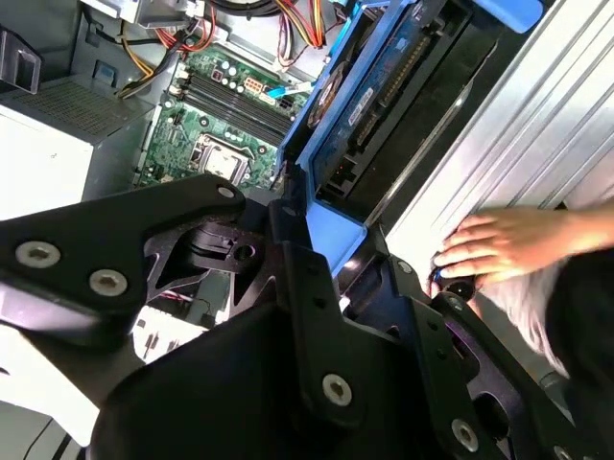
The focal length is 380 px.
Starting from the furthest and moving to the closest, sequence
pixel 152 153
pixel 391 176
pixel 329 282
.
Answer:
pixel 152 153 > pixel 391 176 > pixel 329 282

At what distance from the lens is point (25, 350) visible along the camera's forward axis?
0.06 meters

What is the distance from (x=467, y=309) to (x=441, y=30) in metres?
0.09

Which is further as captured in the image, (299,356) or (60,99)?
(60,99)

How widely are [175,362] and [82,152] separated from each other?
316 mm

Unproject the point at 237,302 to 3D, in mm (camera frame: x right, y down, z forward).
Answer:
(-19, 21, 108)

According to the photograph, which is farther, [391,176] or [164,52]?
[164,52]

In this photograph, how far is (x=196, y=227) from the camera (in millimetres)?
98

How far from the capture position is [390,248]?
0.55m

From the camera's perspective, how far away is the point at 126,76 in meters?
0.43

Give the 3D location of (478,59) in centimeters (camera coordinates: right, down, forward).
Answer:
(5.5, -5.4, 12.1)

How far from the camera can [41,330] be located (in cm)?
6.2

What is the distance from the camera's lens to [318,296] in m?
0.08

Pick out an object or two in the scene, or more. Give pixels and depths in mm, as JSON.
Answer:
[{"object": "disk", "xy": [384, 87], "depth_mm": 128}]

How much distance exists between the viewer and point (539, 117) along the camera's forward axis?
0.46m

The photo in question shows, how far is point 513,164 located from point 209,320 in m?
0.42

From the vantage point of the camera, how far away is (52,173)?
327 mm

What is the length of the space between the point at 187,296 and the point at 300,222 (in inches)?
12.37
